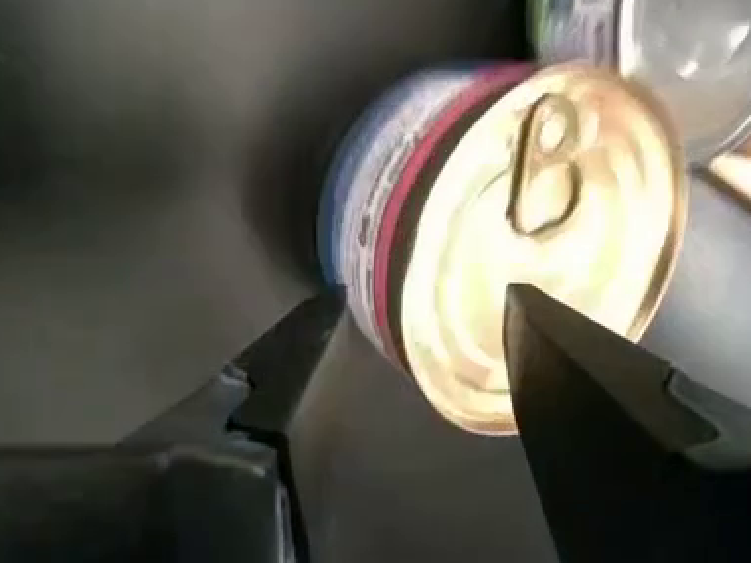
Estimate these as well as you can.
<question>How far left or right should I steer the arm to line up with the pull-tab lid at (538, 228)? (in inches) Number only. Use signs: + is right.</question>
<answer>1.0</answer>
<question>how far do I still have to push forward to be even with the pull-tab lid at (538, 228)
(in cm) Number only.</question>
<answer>2.9</answer>
